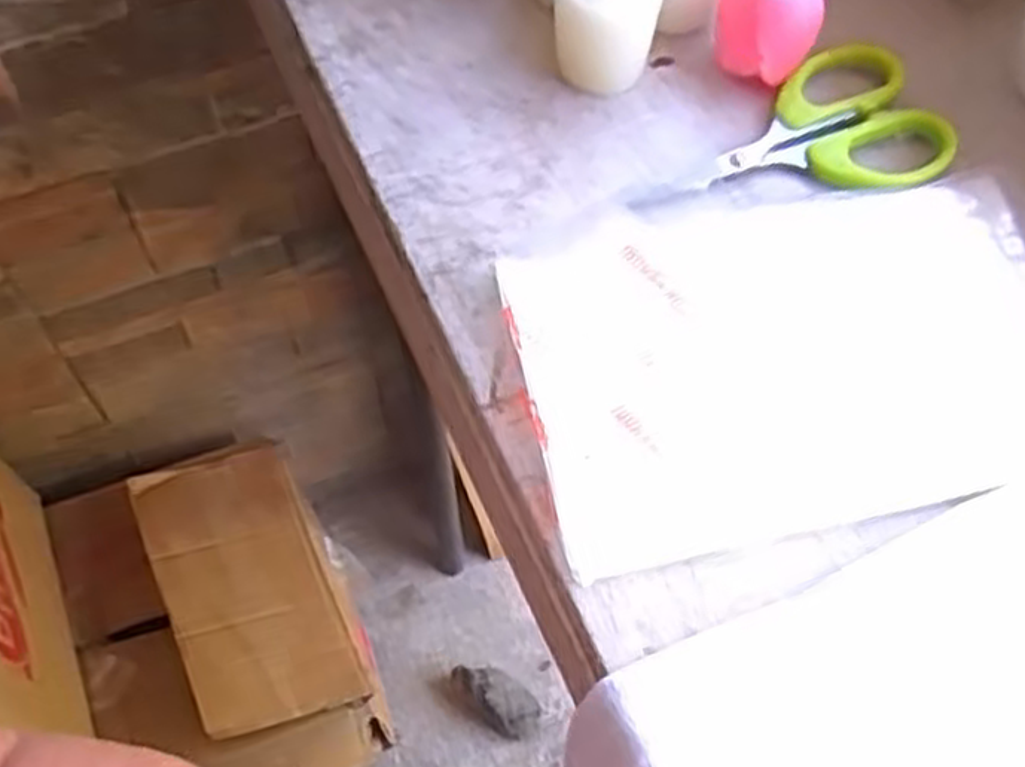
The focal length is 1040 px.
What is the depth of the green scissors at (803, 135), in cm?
36.0
